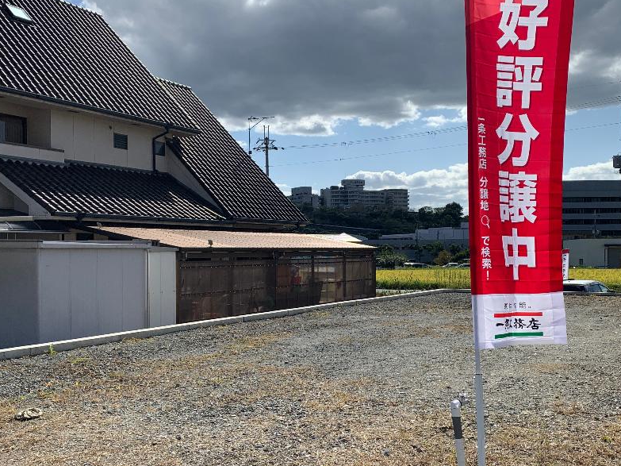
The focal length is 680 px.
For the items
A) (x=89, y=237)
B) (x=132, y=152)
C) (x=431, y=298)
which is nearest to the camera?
(x=89, y=237)

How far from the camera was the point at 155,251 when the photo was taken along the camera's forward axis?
1597cm

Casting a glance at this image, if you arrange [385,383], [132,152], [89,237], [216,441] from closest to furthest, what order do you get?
1. [216,441]
2. [385,383]
3. [89,237]
4. [132,152]

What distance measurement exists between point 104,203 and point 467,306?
1197 centimetres

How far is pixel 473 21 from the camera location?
4743mm

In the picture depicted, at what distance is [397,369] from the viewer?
11.0m

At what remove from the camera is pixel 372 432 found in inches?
282

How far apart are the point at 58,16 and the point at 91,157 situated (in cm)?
633

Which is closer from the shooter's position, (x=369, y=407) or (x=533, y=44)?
(x=533, y=44)

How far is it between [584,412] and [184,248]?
10.6 m

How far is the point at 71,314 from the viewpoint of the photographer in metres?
13.9

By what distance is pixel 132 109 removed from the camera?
70.1 feet

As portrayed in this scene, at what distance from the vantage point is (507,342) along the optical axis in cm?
468

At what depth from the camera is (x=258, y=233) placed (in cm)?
2239

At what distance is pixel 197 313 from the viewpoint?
56.6 feet

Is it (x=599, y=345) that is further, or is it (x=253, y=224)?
(x=253, y=224)

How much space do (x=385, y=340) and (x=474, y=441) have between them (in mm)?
7835

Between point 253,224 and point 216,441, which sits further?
point 253,224

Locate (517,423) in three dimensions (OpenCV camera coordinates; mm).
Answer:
(2263, 2085, 7461)

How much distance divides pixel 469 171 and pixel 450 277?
31.7m

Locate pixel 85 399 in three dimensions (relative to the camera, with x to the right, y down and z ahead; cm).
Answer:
(-294, 217, 877)

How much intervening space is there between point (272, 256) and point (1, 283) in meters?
8.44

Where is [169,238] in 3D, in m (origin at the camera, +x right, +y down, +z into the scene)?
(-3.54, 0.14, 17.07)
